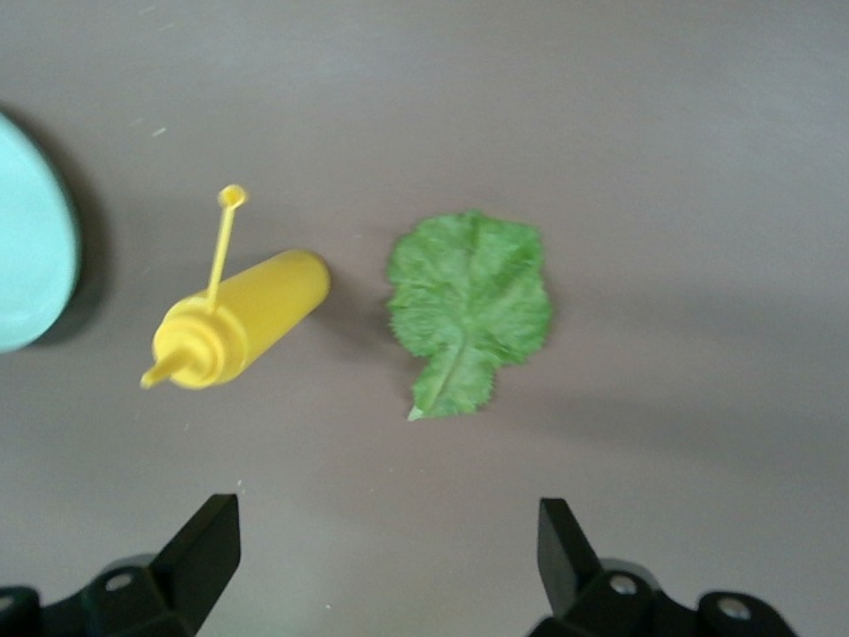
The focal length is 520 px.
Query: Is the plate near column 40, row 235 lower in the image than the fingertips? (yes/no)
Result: No
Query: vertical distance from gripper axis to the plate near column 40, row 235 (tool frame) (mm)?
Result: Up by 99 mm
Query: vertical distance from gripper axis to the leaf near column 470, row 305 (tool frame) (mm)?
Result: Up by 46 mm
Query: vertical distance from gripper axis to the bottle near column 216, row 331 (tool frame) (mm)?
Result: Up by 45 mm
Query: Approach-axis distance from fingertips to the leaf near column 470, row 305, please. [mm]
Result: 209 mm
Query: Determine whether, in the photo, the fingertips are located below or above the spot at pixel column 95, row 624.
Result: Above
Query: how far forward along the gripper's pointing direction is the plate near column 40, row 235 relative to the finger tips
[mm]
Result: 251 mm
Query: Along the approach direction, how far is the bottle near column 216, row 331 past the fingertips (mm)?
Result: 91 mm
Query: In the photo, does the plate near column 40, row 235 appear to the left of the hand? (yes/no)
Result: Yes
